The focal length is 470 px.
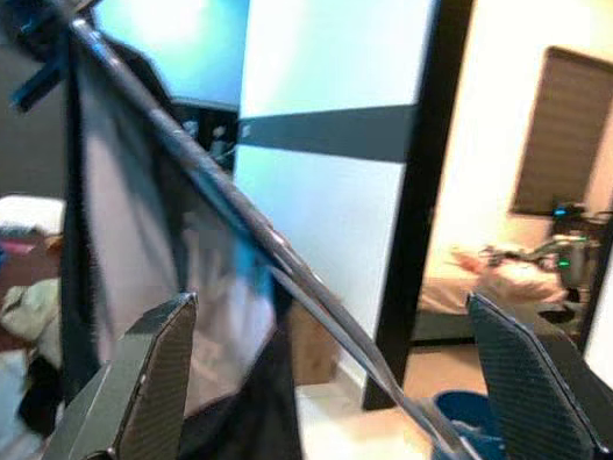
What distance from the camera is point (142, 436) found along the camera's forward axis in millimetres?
72

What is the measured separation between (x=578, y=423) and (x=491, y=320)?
0.097 ft

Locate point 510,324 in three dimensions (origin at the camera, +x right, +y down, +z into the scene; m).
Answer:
(0.040, 0.019, 0.093)

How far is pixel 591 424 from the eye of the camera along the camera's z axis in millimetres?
70

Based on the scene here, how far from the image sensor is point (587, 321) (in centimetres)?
101.8

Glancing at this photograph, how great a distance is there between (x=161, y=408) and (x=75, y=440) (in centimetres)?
1.6

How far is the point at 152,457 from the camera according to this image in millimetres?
75

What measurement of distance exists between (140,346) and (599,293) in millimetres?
1128

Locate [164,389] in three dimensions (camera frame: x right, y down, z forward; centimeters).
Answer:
(-2.5, 2.9, 8.2)

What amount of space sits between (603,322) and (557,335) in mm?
1081

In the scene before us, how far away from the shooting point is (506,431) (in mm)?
91

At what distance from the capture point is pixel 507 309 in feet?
0.32

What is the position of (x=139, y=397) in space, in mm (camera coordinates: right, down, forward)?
(-27, 27, 74)

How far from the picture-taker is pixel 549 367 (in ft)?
0.26

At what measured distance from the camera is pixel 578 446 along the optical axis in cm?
7.0

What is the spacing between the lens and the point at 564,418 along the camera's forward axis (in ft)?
0.24

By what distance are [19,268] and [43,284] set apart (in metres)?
0.20
